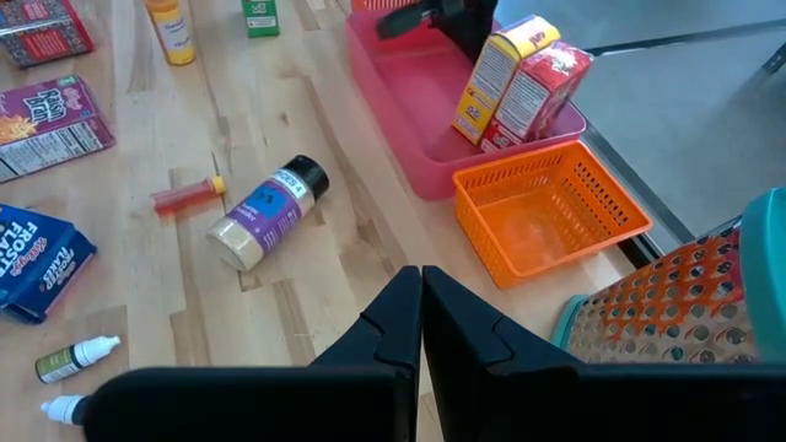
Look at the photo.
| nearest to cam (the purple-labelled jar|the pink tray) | the purple-labelled jar |
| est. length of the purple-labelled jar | 4.6 inches |
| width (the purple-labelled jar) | 1.8 inches |
